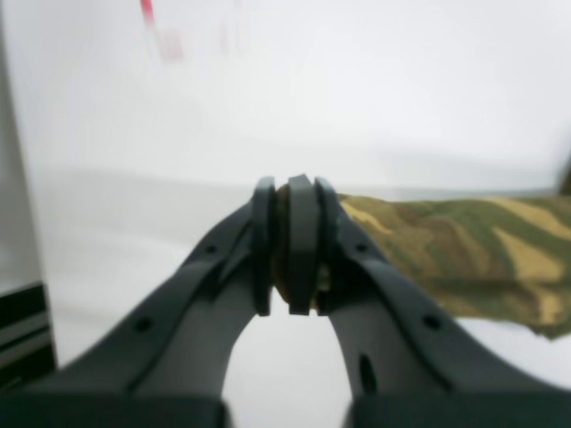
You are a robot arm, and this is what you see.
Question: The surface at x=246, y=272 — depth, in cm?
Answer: 8.9 centimeters

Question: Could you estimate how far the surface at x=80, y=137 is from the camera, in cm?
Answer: 30.2 centimeters

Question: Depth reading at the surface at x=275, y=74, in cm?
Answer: 24.8 centimeters

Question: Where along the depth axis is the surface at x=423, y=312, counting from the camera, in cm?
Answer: 6.5 centimeters

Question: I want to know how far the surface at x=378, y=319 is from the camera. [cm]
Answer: 7.0 centimeters

